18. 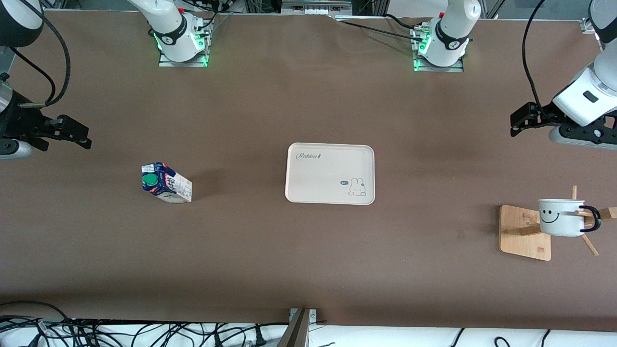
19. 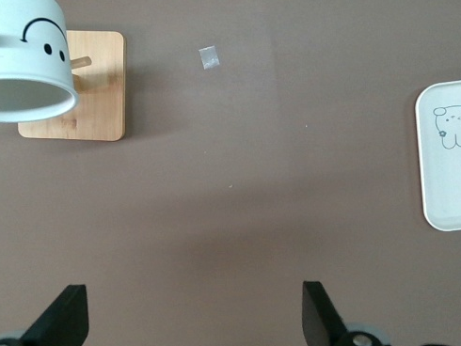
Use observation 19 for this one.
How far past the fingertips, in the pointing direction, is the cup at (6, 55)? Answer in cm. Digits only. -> 10.2
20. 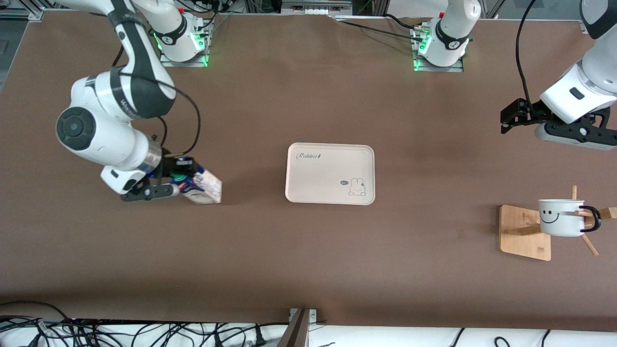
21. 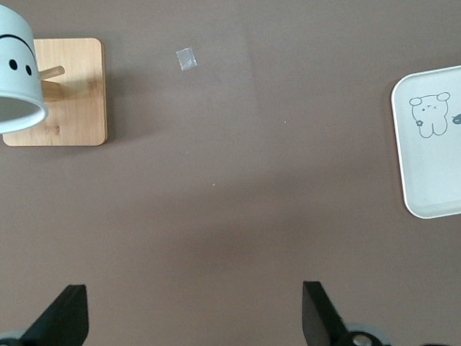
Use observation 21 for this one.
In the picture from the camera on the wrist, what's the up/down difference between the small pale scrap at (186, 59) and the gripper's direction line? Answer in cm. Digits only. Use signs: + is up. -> +16.8
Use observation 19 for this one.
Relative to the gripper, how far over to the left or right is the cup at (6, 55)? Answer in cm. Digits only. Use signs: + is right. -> -14.1
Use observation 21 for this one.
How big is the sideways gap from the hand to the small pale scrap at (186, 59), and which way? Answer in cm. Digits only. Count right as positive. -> -4.1
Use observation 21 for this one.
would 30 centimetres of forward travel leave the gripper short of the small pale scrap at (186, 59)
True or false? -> true
